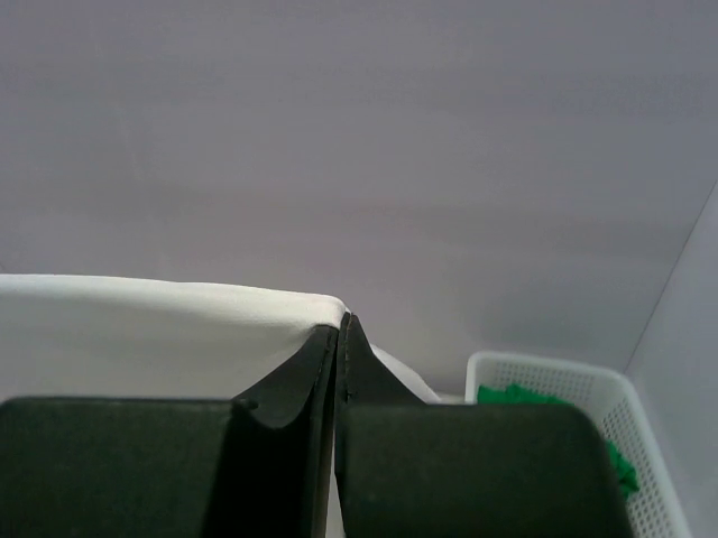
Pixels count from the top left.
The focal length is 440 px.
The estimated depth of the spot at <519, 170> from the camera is 59.3 centimetres.
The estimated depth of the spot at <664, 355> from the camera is 63.1 centimetres.
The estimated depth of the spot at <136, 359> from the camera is 19.3 centimetres.
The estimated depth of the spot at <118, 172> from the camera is 70.3 centimetres.
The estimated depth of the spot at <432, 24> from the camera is 51.2 centimetres.
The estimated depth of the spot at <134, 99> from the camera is 62.8 centimetres.
